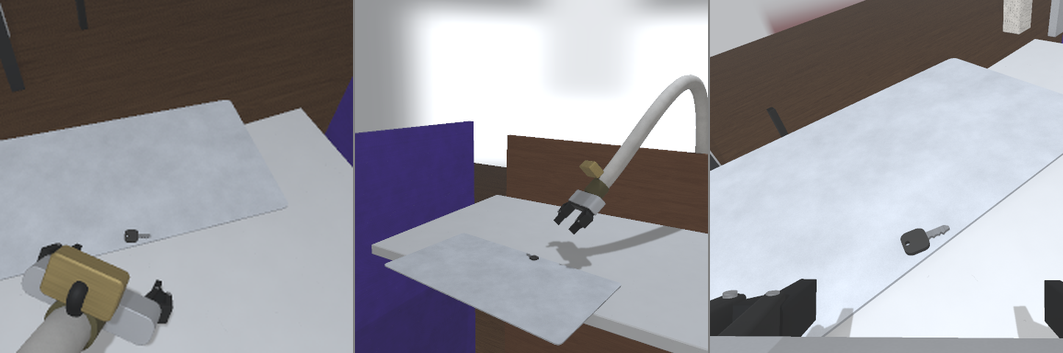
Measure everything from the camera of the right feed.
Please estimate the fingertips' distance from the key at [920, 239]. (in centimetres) about 10.4 centimetres
